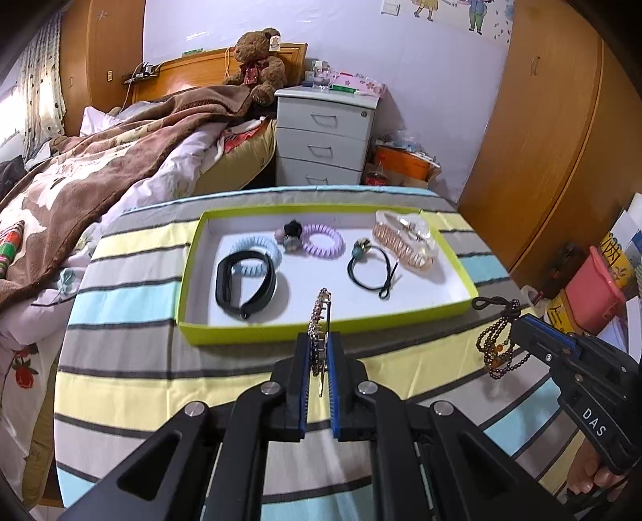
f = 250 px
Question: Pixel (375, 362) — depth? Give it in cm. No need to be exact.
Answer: 19 cm

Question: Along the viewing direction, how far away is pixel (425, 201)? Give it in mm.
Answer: 388 mm

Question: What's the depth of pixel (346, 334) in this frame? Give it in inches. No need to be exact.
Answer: 8 in

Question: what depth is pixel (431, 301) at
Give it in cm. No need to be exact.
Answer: 24 cm

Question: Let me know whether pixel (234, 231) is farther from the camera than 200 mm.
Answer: Yes

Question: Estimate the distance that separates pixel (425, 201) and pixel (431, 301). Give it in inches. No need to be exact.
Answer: 9 in

